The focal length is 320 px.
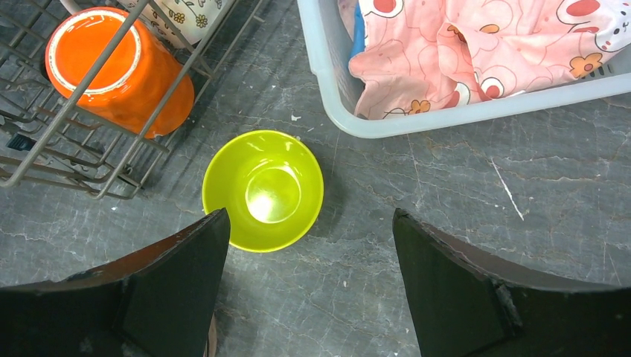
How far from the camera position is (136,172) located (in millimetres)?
364

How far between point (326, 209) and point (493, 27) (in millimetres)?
247

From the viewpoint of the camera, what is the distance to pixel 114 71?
0.240m

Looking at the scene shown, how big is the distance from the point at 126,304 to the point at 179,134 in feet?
1.087

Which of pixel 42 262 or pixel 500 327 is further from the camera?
pixel 42 262

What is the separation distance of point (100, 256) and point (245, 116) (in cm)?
22.3

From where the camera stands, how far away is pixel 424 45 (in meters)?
0.323

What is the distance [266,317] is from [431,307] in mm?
256

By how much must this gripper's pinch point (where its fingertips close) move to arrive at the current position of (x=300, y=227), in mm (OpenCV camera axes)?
(-11, 28, 153)

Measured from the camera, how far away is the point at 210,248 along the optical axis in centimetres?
12.0

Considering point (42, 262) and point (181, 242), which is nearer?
point (181, 242)

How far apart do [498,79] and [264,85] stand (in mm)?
237

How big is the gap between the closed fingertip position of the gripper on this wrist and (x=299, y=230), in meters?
0.148

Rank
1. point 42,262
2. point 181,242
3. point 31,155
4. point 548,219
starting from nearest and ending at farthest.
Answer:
point 181,242, point 31,155, point 548,219, point 42,262

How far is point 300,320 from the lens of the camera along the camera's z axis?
1.046 feet

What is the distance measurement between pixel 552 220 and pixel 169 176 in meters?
0.402

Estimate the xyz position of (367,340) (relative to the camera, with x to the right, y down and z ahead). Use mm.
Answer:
(52, 155, 309)

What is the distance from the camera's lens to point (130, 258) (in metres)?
0.089

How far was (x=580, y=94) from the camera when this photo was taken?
0.757ft

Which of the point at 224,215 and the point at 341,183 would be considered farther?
the point at 341,183

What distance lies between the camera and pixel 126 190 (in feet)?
1.187

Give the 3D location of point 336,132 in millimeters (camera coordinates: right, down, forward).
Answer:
(25, -51, 351)

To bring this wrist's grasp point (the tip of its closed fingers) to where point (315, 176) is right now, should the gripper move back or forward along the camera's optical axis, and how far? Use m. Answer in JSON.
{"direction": "forward", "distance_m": 0.150}

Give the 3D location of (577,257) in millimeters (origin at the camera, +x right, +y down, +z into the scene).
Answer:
(251, 75, 304)

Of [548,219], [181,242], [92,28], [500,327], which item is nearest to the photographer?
[500,327]

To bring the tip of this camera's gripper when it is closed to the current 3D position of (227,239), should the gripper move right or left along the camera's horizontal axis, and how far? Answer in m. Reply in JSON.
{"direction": "left", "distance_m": 0.037}

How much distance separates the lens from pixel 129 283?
69 mm
